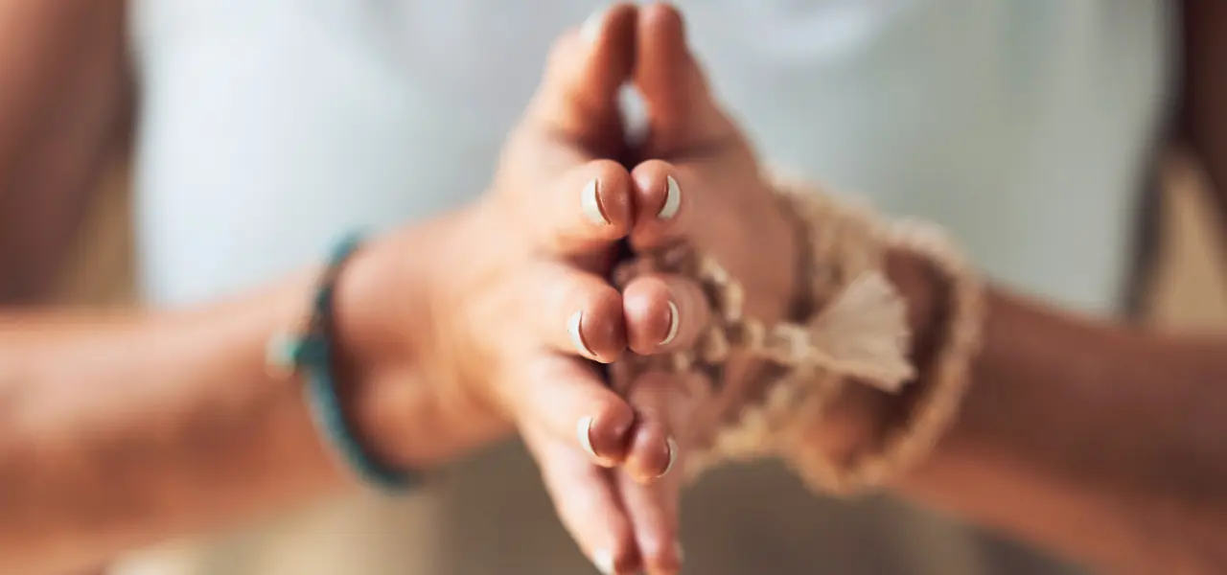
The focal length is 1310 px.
i need the depth for the teal beaded bracelet at pixel (x=323, y=384)
Measure in centimeters. Just the number.
Answer: 32.7
